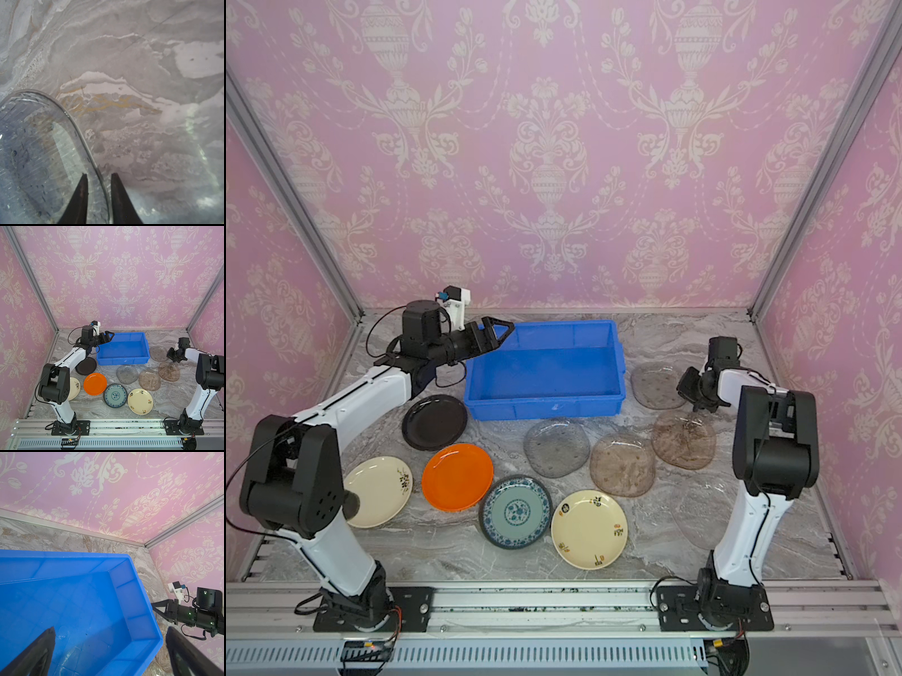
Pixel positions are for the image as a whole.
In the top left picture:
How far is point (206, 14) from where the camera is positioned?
0.076m

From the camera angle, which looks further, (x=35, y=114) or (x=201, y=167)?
(x=35, y=114)

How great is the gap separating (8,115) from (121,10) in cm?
15.0

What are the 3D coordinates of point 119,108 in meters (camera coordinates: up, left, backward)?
(0.003, -0.005, -0.096)

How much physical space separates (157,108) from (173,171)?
4.1 cm

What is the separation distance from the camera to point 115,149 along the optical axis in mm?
99

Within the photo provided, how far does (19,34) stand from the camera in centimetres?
11.8

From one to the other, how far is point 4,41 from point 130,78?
0.144m

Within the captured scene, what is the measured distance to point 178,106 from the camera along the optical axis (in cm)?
8.5

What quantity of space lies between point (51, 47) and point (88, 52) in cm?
3.8

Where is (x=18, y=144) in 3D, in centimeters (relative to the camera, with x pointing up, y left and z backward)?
(-3.4, 10.4, -13.1)

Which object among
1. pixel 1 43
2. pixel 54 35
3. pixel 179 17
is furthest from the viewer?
pixel 1 43

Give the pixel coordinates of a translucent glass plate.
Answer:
(35,155)

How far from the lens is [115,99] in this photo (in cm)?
9.6

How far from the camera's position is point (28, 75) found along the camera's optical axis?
4.68 inches

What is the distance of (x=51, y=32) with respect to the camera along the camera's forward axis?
107 millimetres

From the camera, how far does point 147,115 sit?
0.297 feet

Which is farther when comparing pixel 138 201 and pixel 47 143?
pixel 47 143
